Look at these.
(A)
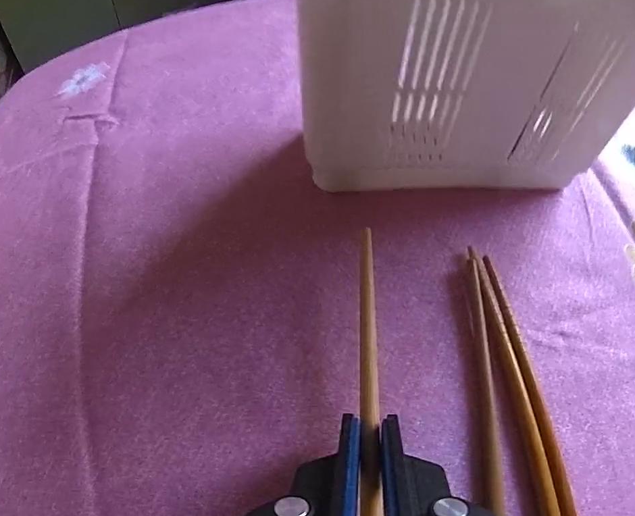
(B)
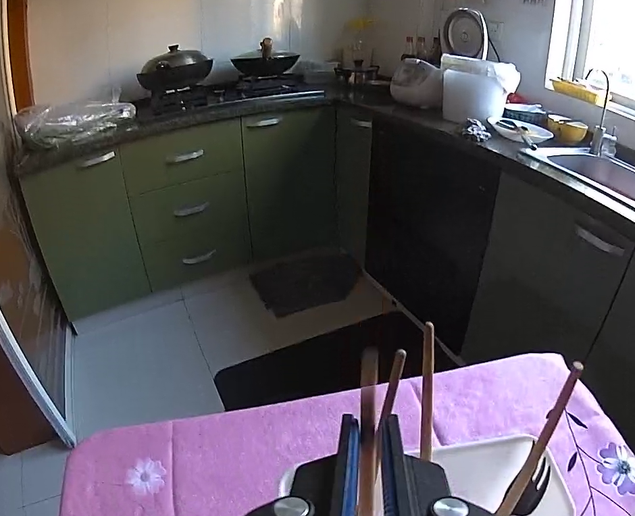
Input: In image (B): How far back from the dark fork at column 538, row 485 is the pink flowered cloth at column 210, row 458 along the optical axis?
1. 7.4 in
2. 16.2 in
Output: 1
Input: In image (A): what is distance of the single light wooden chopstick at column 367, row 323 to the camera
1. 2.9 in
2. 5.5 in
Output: 2
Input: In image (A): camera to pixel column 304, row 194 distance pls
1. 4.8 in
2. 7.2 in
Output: 2
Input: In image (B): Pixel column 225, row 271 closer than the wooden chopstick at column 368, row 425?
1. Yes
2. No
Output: 2
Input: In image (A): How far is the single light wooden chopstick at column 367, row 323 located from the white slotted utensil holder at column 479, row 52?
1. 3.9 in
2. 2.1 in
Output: 1
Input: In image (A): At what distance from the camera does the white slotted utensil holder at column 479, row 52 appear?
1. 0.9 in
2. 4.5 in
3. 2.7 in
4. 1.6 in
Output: 2
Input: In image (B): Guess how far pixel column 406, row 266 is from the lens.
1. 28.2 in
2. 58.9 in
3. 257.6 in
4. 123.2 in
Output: 2
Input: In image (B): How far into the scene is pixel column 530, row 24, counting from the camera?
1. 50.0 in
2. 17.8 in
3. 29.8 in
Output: 1
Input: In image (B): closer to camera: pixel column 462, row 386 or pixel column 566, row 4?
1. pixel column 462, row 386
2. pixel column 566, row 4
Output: 1
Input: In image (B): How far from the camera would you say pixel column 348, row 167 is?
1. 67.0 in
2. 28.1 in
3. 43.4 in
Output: 1
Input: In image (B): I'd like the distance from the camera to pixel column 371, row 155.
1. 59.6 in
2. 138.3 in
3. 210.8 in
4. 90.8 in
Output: 1
